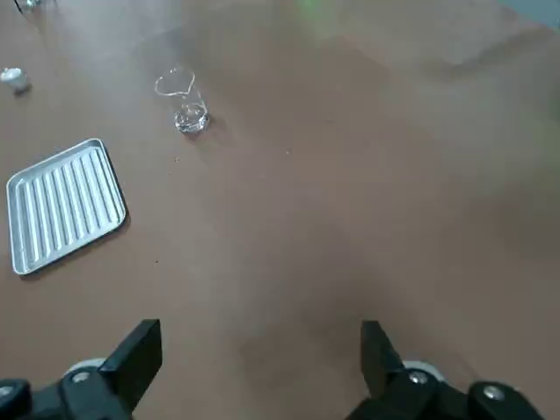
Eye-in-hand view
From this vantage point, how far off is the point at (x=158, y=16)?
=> Around 98.9 cm.
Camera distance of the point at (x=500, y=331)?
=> 40.7 cm, roughly.
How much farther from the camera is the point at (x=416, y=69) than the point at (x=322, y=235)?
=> The point at (x=416, y=69) is 17.6 cm farther back.
